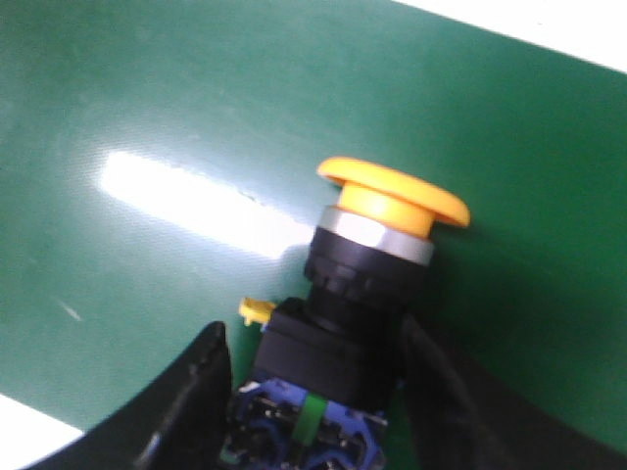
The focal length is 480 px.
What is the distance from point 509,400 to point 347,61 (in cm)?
10.2

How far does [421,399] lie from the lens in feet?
0.256

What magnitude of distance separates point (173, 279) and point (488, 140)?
10.0 centimetres

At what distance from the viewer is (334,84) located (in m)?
0.143

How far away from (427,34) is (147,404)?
121 millimetres

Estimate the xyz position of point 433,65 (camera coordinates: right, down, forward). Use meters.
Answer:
(0.036, -0.046, 0.141)

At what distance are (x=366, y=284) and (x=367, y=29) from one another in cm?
8.0

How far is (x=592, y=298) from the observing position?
133 millimetres

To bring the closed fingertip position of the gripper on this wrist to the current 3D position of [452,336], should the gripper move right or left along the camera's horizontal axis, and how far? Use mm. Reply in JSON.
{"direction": "right", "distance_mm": 37}

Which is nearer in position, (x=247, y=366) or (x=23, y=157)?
(x=247, y=366)

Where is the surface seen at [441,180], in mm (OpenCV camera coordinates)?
(38, -12, 138)

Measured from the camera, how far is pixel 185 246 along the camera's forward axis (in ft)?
0.469

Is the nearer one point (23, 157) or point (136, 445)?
point (136, 445)

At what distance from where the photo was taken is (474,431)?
68 mm

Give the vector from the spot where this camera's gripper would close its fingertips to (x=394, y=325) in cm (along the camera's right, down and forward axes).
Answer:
(2.0, -0.4, 1.5)

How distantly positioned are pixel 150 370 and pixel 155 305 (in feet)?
0.061

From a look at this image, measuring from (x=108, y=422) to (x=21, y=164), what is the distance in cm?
10.5

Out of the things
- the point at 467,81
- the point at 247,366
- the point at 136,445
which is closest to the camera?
the point at 136,445

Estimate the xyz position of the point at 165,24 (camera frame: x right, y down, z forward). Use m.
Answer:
(-0.044, -0.061, 0.148)

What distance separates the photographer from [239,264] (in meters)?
0.141

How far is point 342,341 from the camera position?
0.104 metres

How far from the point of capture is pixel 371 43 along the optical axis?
5.62 inches

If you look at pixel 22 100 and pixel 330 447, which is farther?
pixel 22 100

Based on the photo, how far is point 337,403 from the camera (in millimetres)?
102

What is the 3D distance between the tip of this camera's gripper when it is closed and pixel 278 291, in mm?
29

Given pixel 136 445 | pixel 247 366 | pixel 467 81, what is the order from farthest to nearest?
pixel 467 81 > pixel 247 366 > pixel 136 445

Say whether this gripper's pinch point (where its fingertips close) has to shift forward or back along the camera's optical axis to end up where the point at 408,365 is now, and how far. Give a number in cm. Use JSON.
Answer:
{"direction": "back", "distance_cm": 2.8}
